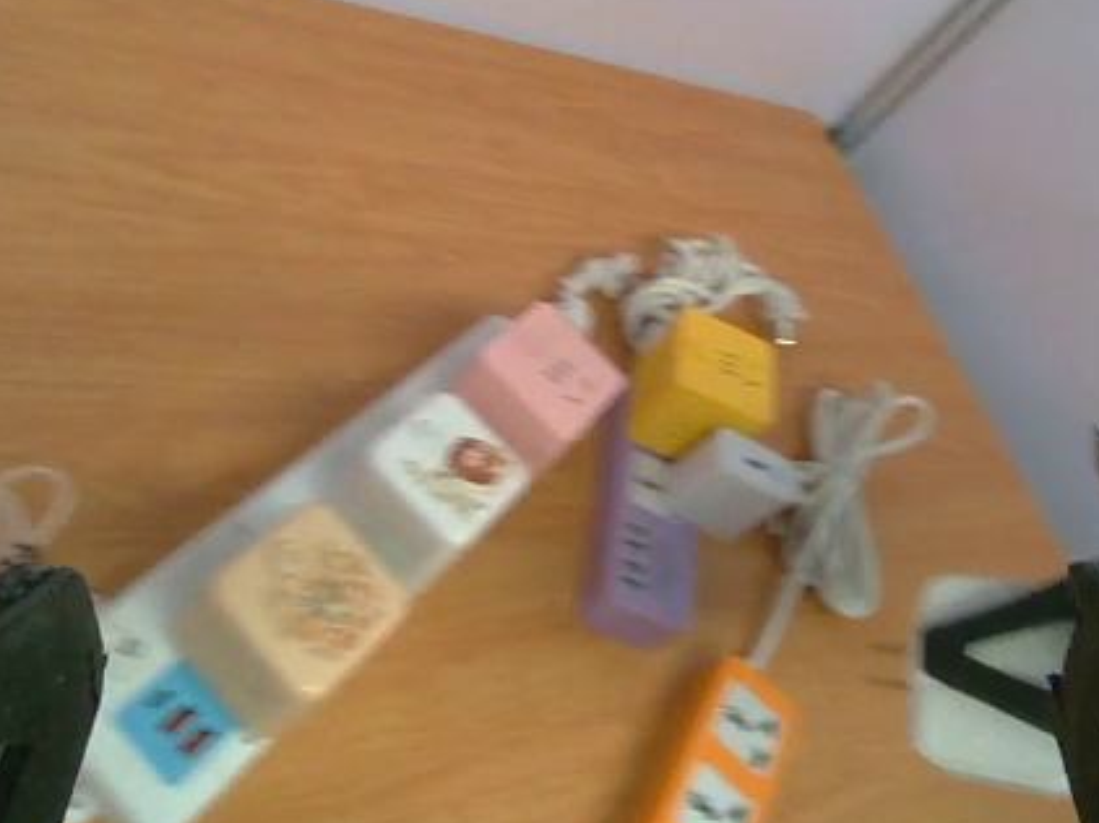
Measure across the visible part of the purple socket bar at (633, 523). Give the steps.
True span ≈ 5.7 cm
Edges: (594, 518), (697, 532)
Span in the image = √((697 − 594)² + (532 − 518)²) = 104 px
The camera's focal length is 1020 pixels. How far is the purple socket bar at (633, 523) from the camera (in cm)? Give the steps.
Distance from the camera = focal length × true span / span in the image = 1020 × 5.7 / 104 = 55.9 cm
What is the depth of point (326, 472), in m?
0.46
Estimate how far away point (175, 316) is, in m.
0.50
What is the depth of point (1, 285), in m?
0.46
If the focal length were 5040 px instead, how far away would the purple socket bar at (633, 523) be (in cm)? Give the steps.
Distance from the camera = focal length × true span / span in the image = 5040 × 5.7 / 104 = 276.2 cm
